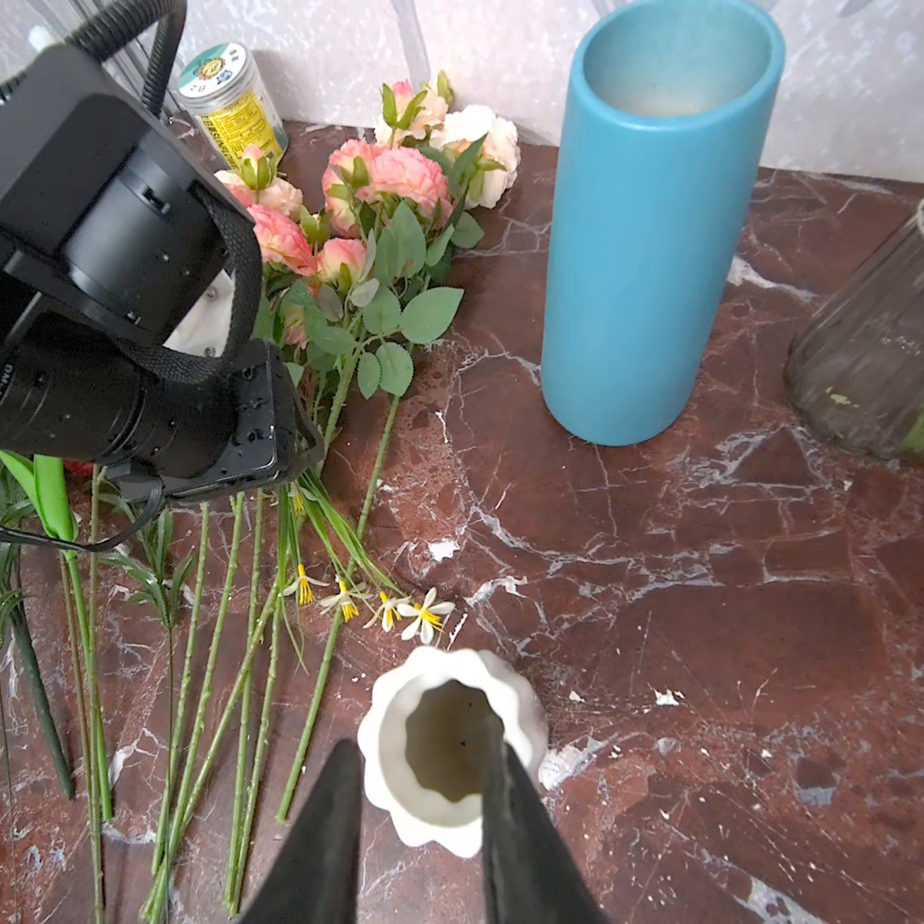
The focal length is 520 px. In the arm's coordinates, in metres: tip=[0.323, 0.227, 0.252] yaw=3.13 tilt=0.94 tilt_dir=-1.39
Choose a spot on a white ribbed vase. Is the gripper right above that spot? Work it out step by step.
White ribbed vase: at (440, 829)
Spot straight below the gripper: (523, 747)
Error right in the image ~ -0.011 m
Error up in the image ~ -0.018 m
Image right, in the arm's axes = (cos(yaw), sin(yaw)) = (cos(3.13), sin(3.13)) = (-1.000, 0.012)
Image up, in the arm's axes = (-sin(yaw), cos(yaw)) = (-0.012, -1.000)
Move = error right * image right + error up * image up = -0.011 * (-1.000, 0.012) + (-0.018) * (-0.012, -1.000) = (0.011, 0.018) m
Target = tip + move = (0.323, 0.227) + (0.011, 0.018) = (0.334, 0.245) m
Distance to move = sqrt(0.011**2 + 0.018**2) = 0.021 m
Lined up (within 0.02 m)? 0.021 >= 0.02, so no
